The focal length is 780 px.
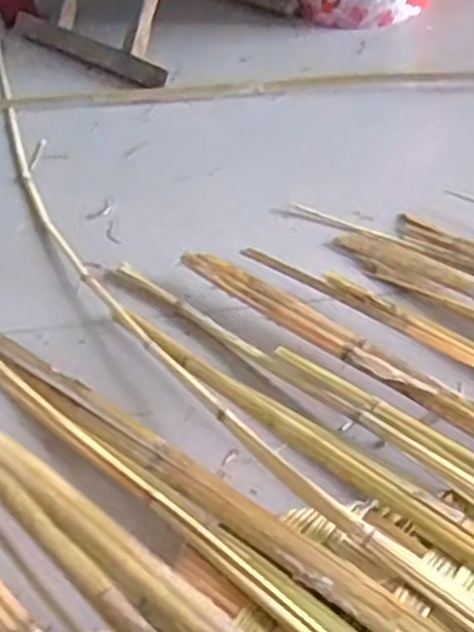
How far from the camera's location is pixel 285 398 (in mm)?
643

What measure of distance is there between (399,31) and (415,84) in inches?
5.81

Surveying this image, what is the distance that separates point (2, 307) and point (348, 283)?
1.121 ft

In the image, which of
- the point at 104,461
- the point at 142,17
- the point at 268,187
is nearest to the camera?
the point at 104,461

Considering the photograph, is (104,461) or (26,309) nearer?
(104,461)

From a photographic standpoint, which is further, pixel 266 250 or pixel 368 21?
pixel 368 21

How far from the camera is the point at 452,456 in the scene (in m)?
0.553

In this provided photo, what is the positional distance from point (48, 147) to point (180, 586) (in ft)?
2.197

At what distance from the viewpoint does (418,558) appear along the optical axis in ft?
1.634

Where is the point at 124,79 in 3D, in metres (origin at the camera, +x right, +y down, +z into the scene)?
(-0.143, -0.304, 1.046)

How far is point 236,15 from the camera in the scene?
115.3 centimetres

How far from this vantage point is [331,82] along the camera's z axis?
962 millimetres

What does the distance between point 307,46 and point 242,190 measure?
306 mm

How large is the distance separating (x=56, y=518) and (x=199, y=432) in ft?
0.593

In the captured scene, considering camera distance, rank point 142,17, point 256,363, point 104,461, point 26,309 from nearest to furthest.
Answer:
point 104,461 < point 256,363 < point 26,309 < point 142,17

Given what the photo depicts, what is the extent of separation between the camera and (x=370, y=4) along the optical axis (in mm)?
1069

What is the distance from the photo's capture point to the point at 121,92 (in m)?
1.028

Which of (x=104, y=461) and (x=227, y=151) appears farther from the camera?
(x=227, y=151)

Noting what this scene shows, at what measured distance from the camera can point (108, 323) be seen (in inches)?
29.23

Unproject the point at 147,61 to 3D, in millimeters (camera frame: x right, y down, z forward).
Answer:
(-114, -328, 1051)

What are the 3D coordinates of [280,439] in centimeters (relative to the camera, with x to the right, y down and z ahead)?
(3.4, 9.7, 59.8)

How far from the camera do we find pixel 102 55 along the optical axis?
3.599 ft

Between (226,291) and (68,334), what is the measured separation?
0.157 m
